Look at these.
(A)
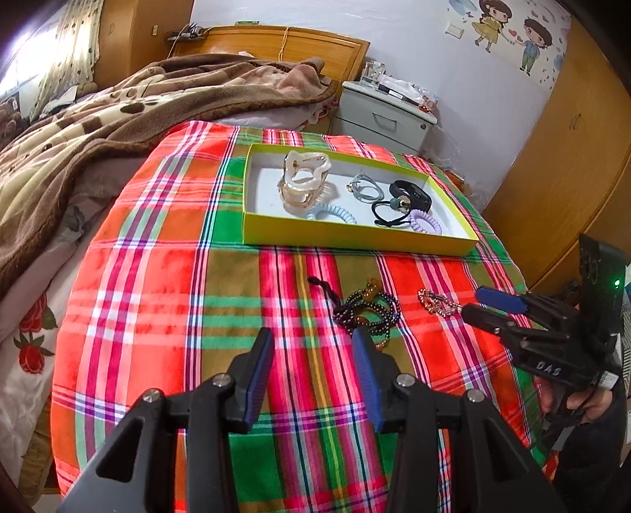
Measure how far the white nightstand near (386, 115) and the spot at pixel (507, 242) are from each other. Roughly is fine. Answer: 84 cm
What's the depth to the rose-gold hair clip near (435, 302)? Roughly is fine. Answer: 22 cm
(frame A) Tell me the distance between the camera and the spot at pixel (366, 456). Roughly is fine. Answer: 12 cm
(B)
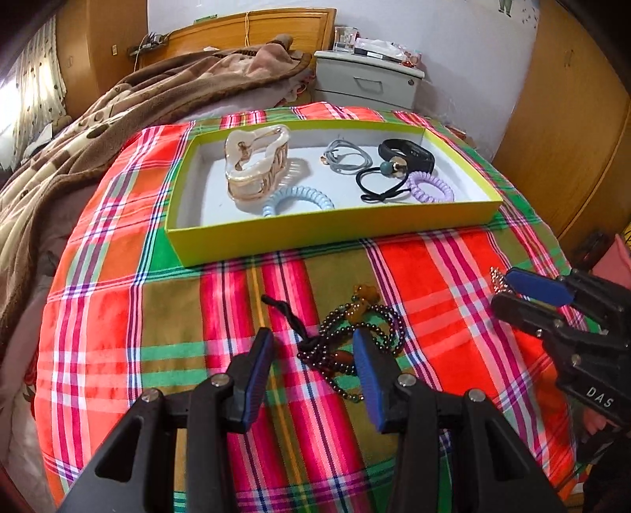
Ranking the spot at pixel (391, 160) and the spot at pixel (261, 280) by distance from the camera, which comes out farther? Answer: the spot at pixel (391, 160)
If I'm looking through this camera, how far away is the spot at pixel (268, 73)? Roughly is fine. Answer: 57 cm
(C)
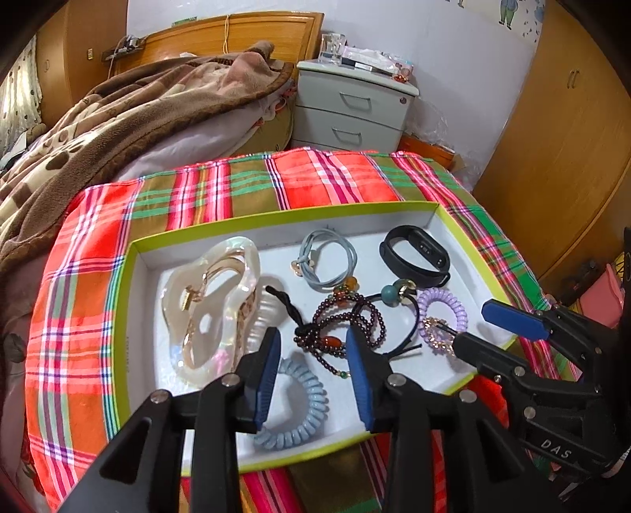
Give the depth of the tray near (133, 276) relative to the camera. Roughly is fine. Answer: 14 cm
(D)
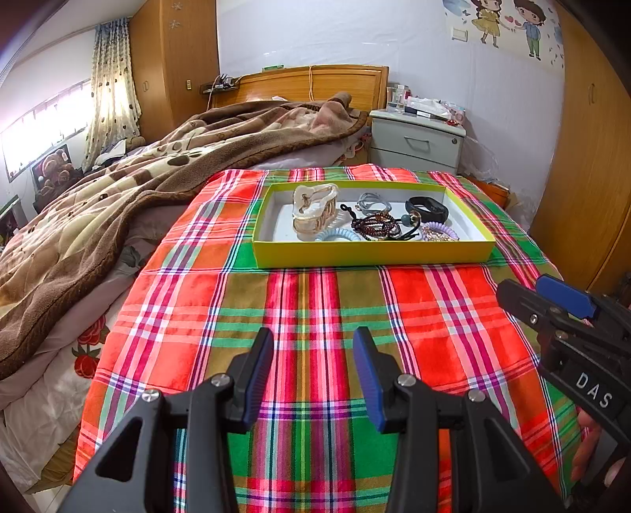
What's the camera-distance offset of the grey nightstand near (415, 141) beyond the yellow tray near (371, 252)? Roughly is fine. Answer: 59 cm
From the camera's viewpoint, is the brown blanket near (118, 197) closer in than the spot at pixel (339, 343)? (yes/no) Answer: no
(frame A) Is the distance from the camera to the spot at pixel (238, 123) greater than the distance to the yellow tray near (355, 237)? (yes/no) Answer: yes
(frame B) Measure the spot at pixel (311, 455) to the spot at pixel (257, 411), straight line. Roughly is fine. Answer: 5 cm
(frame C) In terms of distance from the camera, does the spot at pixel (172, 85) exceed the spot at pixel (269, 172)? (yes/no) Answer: yes
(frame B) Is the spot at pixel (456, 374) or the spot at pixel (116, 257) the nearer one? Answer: the spot at pixel (456, 374)
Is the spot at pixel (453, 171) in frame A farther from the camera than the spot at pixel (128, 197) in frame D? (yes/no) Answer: yes
